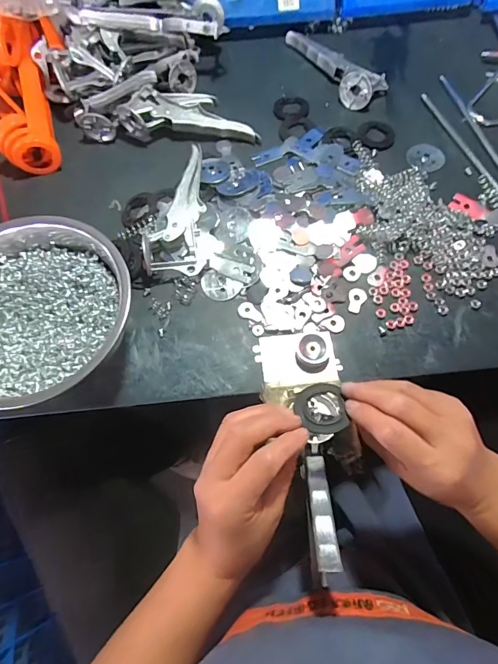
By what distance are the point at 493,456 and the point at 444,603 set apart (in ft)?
0.650

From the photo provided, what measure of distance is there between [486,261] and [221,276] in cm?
29.7

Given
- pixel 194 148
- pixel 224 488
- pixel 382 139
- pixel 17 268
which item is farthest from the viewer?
pixel 382 139

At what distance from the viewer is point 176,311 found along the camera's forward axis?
1.414ft

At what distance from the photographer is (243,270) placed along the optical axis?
0.439 m

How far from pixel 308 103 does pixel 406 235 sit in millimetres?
247

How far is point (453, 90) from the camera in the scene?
54.5cm

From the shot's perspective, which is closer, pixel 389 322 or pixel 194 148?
pixel 389 322

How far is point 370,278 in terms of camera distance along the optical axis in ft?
1.446

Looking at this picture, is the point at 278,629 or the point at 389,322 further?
the point at 389,322

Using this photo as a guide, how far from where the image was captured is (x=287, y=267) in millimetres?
432

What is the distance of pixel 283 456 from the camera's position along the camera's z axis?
0.912 feet

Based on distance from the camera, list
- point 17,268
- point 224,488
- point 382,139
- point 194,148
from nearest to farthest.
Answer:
point 224,488 → point 17,268 → point 194,148 → point 382,139

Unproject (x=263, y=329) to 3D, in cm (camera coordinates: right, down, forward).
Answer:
(1.5, -0.3, 41.9)

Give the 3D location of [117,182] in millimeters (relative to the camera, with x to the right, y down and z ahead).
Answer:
(-167, -189, 501)

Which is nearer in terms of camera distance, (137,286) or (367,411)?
(367,411)

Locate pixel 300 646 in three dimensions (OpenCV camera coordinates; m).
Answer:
(0.034, 0.205, 0.258)

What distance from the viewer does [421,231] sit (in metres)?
0.455

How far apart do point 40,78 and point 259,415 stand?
1.745ft

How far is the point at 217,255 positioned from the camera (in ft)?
1.458

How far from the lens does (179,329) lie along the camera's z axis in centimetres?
42.4

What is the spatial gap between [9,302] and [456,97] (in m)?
0.611

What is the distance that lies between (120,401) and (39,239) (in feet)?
0.627
